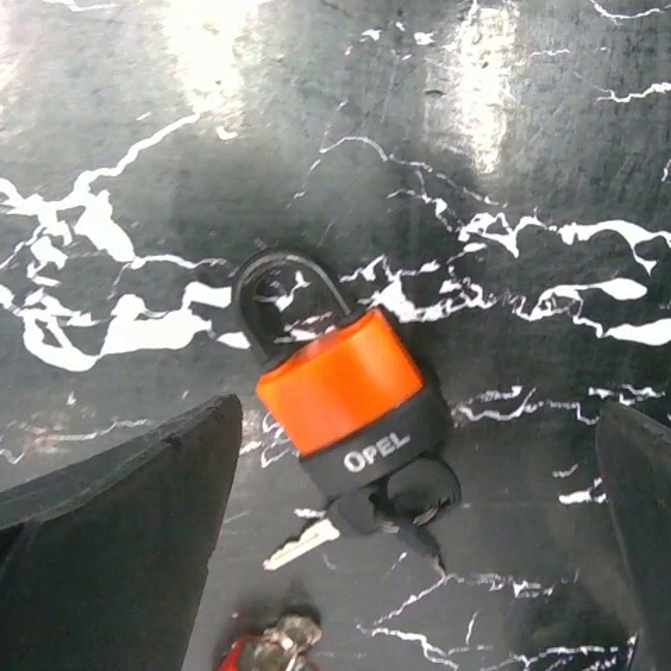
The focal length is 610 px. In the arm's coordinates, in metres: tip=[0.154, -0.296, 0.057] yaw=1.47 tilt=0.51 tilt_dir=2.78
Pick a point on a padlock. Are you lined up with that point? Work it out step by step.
Padlock: at (351, 399)
Going straight down, the gripper lands at: (402, 367)
Gap right in the picture: about -0.015 m
Gap up in the picture: about -0.007 m
Picture right, in the arm's axes = (cos(yaw), sin(yaw)) = (cos(1.47), sin(1.47)) = (0.101, 0.995)
Picture up, in the arm's axes = (-sin(yaw), cos(yaw)) = (-0.995, 0.101)
Move = gap right * picture right + gap up * picture up = -0.015 * (0.101, 0.995) + (-0.007) * (-0.995, 0.101) = (0.005, -0.016) m
Goal = tip + move = (0.154, -0.296) + (0.005, -0.016) = (0.159, -0.312) m
Length of the move = sqrt(0.005^2 + (-0.016)^2) = 0.017 m
Lined up (within 0.02 m)? 0.017 < 0.02, so yes
